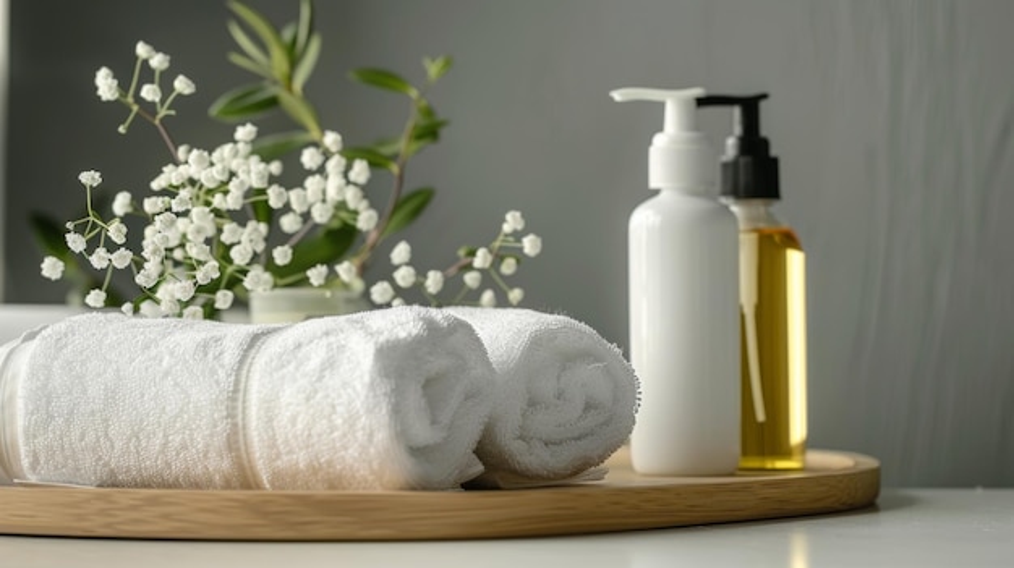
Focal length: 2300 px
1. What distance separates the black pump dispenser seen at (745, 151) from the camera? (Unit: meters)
1.22
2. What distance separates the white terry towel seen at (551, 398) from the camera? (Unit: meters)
1.05
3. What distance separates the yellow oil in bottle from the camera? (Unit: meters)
1.21
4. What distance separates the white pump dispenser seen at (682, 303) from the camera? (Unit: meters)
1.17
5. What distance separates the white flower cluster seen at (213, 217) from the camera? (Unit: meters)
1.26
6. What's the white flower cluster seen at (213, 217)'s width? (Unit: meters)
0.18
